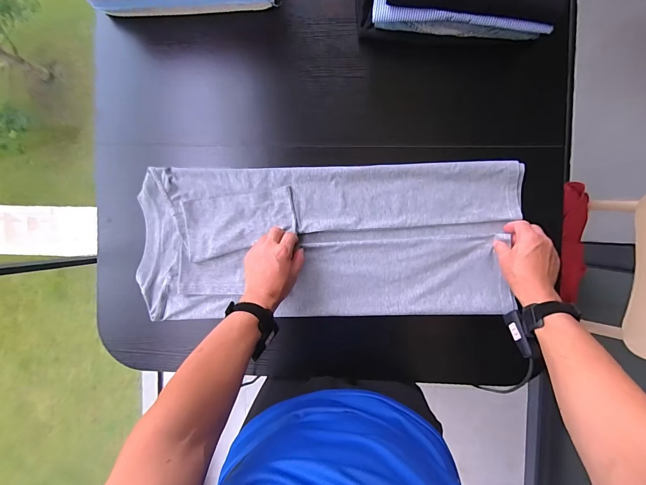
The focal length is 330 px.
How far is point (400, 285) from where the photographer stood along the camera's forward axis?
0.621 metres

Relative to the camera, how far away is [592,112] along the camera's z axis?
1.659 m

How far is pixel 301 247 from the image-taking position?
24.65 inches

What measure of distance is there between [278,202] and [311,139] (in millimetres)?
322

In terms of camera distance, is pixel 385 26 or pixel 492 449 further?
pixel 492 449

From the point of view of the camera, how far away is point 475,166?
1.965 feet

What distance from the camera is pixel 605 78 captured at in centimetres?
156.2

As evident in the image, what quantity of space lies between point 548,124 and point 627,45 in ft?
4.586

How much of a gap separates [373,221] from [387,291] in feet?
0.447

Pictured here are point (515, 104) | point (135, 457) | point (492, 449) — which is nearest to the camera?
point (135, 457)

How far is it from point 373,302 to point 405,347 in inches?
7.52

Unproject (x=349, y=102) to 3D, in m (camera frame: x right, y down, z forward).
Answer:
(0.063, -0.329, 0.768)

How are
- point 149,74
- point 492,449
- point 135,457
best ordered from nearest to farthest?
point 135,457 < point 149,74 < point 492,449

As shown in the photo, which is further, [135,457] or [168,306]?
[168,306]

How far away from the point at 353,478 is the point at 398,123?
2.297 ft

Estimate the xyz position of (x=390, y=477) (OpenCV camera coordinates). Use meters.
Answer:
(0.064, 0.223, 0.310)

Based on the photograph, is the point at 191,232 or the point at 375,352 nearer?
the point at 191,232

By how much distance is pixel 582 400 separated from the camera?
0.358 meters

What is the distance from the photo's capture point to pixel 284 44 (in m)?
0.726

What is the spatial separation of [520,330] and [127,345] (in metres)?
0.746

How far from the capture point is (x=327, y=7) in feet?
2.067

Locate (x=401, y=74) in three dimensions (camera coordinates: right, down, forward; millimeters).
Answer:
(174, -373, 726)

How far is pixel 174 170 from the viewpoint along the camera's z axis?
637 mm
